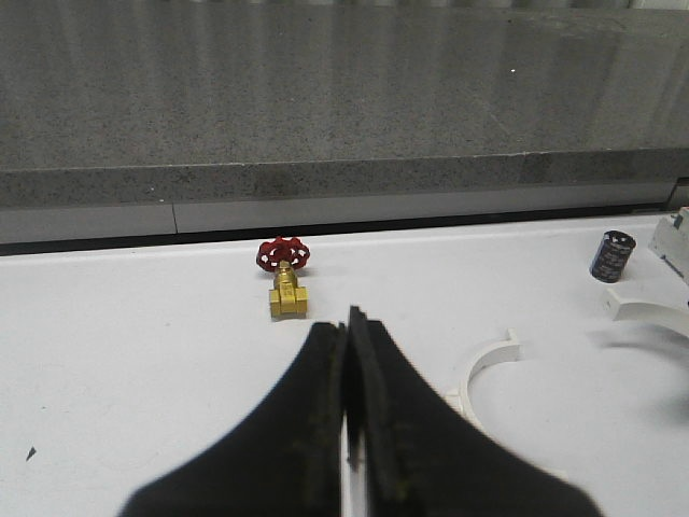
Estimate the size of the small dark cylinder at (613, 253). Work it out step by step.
Actual size ≈ 5.2 cm
Opposite edges: (600, 280), (623, 233)
Size in pixels = √((623 - 600)² + (280 - 233)²) = 52 px
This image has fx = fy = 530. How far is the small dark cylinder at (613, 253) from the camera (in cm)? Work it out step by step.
Distance from the camera = focal length · actual size / size in pixels = 530 · 5.2 / 52 = 53.0 cm
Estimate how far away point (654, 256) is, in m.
0.57
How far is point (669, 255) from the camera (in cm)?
55.2
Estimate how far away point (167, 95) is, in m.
0.63
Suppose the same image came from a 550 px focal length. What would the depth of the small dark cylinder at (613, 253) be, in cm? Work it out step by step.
Distance from the camera = focal length · actual size / size in pixels = 550 · 5.2 / 52 = 55.0 cm
